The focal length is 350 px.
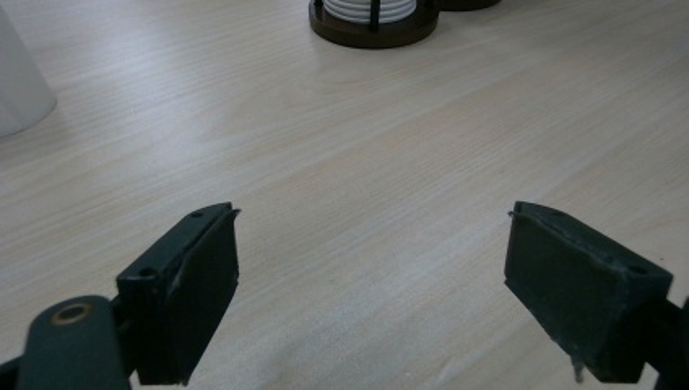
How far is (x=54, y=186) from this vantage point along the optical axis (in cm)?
17.5

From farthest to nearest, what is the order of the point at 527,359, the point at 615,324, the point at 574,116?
the point at 574,116 → the point at 527,359 → the point at 615,324

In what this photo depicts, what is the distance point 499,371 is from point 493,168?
0.101m

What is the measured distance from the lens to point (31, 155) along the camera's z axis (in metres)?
0.190

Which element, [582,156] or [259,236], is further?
[582,156]

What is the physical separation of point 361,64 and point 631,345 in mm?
226

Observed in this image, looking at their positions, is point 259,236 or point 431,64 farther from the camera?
point 431,64

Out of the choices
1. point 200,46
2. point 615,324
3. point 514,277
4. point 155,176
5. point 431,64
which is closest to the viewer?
point 615,324

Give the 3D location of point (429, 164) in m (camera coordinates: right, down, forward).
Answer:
(0.044, -0.016, 0.184)

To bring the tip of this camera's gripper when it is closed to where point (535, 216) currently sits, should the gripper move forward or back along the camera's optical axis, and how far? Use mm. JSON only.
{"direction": "back", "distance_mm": 29}

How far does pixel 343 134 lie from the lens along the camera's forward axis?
0.200 metres

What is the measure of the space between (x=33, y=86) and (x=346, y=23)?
8.07 inches

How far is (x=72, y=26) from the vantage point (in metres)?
0.297

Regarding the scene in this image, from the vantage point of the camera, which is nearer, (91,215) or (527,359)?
(527,359)

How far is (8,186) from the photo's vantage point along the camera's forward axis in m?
0.175

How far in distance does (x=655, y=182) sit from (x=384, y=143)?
0.448 feet

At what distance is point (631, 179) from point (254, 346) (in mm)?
194

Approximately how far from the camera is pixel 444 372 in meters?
0.118

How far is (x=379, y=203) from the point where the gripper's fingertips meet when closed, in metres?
0.054

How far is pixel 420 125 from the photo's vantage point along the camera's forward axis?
205mm

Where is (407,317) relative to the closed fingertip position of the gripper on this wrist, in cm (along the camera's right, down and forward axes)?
(1.4, 3.8, 1.7)

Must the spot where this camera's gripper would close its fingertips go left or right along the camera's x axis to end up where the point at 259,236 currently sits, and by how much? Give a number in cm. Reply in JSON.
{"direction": "left", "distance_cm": 4.7}

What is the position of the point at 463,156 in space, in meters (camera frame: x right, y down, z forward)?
(0.064, -0.021, 0.188)

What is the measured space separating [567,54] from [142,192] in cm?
29.7

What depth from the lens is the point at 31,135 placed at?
0.659ft

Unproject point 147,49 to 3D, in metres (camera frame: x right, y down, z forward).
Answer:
(-0.152, -0.113, 0.270)

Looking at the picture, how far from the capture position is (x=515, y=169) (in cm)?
18.1
